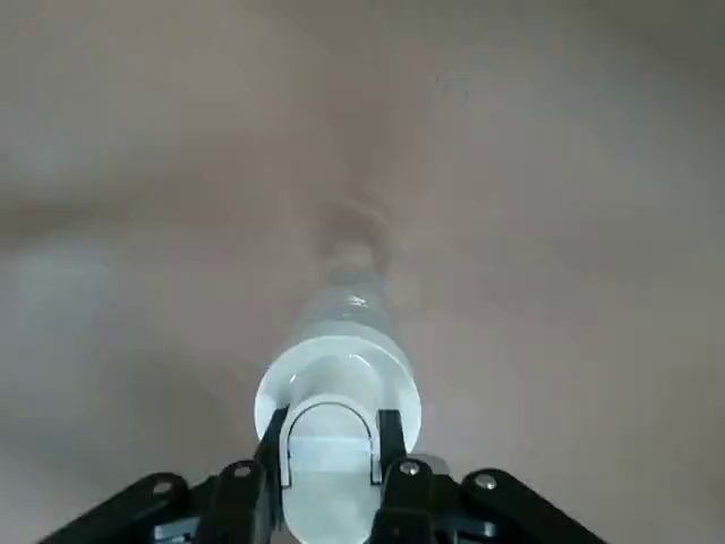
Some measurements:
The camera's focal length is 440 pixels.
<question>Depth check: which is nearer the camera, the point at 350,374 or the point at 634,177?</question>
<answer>The point at 350,374</answer>
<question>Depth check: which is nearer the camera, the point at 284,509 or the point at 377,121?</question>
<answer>The point at 284,509</answer>
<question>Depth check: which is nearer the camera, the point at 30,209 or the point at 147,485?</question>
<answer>The point at 147,485</answer>
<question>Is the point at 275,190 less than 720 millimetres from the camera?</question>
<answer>Yes</answer>
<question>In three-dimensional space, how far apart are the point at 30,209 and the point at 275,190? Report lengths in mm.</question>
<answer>Approx. 229 millimetres</answer>
